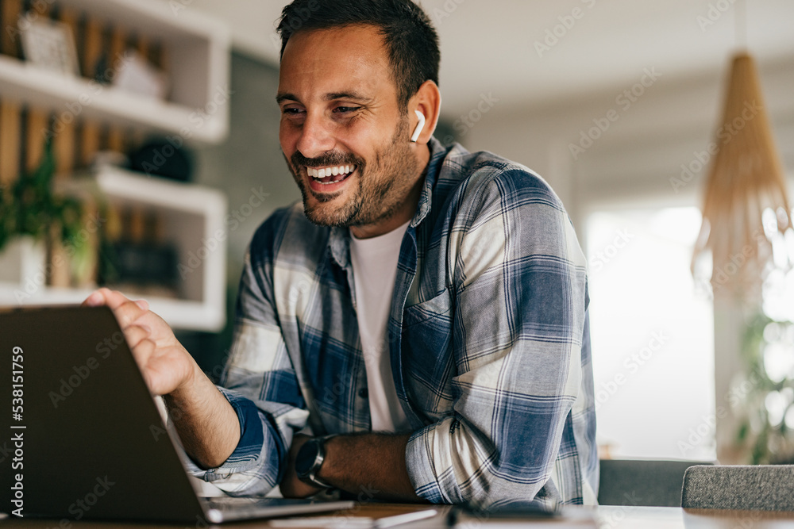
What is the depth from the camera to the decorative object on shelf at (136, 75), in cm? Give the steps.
Opposite edges: (114, 71), (167, 87)
Physical size across the line of sight ≈ 22.0 cm
Apparent size = √((167 - 114)² + (87 - 71)²) = 55 px
Focal length ≈ 740 px
Depth = focal length · physical size / apparent size = 740 · 22.0 / 55 = 296.0 cm
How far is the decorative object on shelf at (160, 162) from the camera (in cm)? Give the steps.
Opposite edges: (127, 153), (194, 169)
Physical size across the line of sight ≈ 27.3 cm
Apparent size = √((194 - 127)² + (169 - 153)²) = 69 px
Depth = focal length · physical size / apparent size = 740 · 27.3 / 69 = 292.8 cm
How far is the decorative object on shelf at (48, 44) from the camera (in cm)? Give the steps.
Opposite edges: (19, 18), (79, 74)
Physical size across the line of sight ≈ 28.3 cm
Apparent size = √((79 - 19)² + (74 - 18)²) = 82 px
Depth = focal length · physical size / apparent size = 740 · 28.3 / 82 = 255.4 cm
